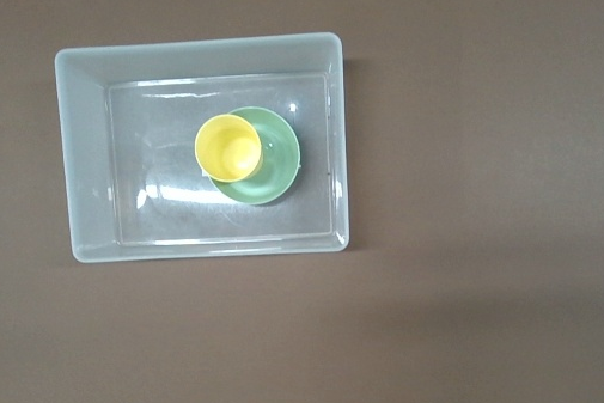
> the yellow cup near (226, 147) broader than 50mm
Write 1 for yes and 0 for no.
1
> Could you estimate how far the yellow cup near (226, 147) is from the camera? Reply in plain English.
I'd estimate 558mm.
